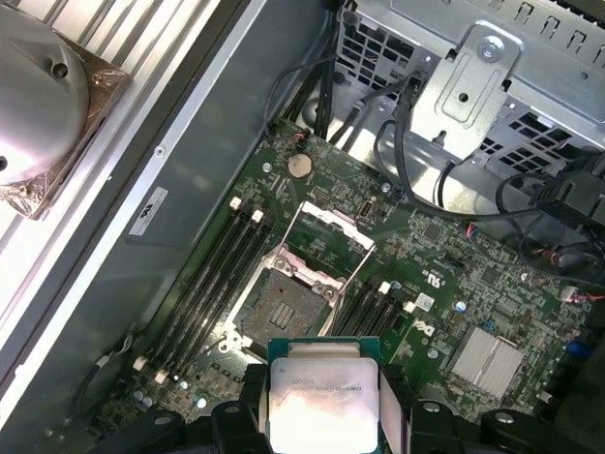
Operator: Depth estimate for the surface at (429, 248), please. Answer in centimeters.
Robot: 31.6 cm
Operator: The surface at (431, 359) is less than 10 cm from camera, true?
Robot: nope
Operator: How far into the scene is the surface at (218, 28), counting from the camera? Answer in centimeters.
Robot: 17.8 cm
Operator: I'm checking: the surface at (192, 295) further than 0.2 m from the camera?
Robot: yep
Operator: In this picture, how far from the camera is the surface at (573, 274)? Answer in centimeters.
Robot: 30.8 cm
